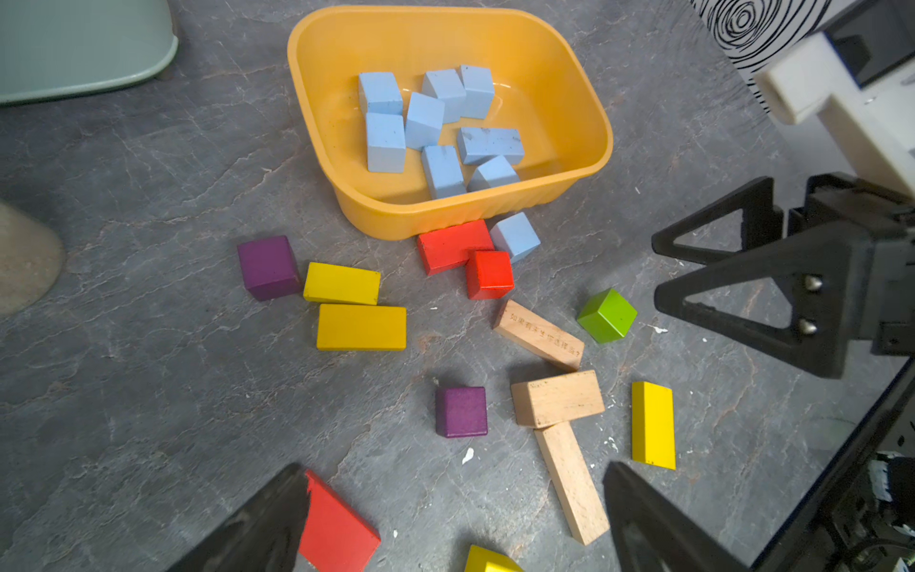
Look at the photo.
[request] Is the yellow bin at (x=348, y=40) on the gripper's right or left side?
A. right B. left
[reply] B
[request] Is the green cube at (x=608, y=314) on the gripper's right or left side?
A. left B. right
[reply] B
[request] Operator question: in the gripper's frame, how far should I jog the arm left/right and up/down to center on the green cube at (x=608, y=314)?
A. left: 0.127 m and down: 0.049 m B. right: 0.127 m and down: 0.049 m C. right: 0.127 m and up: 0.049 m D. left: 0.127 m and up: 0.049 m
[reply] B
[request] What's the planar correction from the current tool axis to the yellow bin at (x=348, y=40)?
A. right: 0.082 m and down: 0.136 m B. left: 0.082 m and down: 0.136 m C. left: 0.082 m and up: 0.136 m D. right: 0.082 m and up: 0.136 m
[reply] C
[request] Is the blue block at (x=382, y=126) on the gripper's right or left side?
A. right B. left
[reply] B
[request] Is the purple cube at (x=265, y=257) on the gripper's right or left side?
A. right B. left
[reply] B
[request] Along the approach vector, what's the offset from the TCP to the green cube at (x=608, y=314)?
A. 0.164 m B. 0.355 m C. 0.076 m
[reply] A
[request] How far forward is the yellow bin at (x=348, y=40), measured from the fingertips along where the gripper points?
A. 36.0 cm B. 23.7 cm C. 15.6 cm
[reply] B
